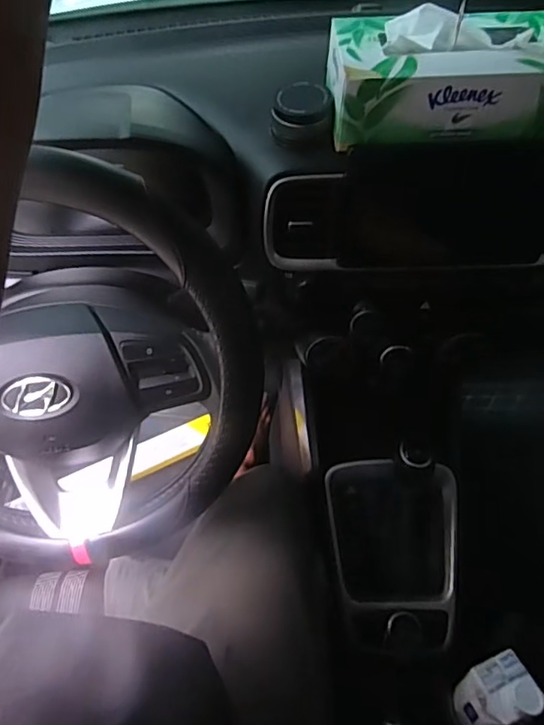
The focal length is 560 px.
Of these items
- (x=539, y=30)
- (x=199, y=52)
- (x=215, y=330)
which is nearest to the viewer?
(x=215, y=330)

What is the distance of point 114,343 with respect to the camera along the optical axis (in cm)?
44.5

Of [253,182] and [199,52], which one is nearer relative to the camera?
[253,182]

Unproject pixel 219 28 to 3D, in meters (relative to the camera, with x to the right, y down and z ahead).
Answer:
(-0.071, -0.446, 0.710)

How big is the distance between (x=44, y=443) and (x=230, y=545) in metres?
0.234

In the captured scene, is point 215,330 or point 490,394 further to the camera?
point 490,394

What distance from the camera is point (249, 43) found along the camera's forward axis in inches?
26.55

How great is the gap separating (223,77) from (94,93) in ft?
0.493

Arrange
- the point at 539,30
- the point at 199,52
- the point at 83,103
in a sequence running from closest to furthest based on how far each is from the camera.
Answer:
1. the point at 539,30
2. the point at 83,103
3. the point at 199,52

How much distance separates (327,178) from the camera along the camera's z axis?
54.5 cm

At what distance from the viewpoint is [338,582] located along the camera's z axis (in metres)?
0.710

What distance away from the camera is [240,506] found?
2.027ft

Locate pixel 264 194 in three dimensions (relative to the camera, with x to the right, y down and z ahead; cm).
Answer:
(-0.9, -17.2, 55.9)

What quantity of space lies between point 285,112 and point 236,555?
0.448 m

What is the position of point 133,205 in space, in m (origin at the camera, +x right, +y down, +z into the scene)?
(-0.102, -0.115, 0.395)

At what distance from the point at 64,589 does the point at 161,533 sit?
0.270 metres

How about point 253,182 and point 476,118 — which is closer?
point 476,118

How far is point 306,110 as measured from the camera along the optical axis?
52.5cm

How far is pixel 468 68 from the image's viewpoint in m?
0.480

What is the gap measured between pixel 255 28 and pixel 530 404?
88.2 cm

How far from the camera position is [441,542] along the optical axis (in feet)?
2.399

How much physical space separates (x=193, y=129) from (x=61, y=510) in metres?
0.403

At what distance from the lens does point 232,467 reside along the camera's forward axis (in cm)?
48.4
